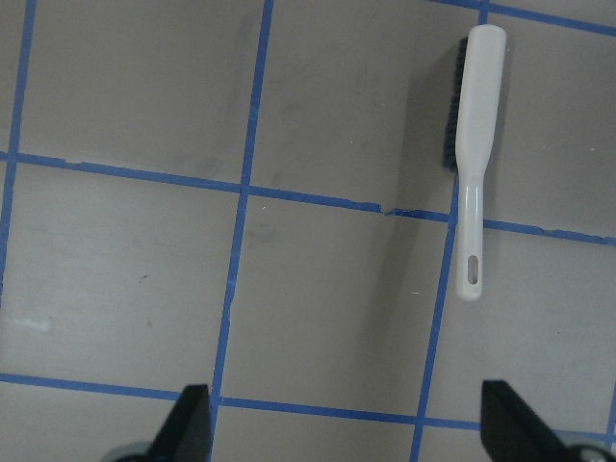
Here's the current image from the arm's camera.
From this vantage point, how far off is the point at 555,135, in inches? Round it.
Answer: 20 inches
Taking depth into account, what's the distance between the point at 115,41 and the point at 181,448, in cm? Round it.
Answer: 47 centimeters
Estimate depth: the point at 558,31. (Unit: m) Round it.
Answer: 0.51 meters
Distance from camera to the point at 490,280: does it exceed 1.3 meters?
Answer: No
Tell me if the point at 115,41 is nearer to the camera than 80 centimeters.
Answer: Yes
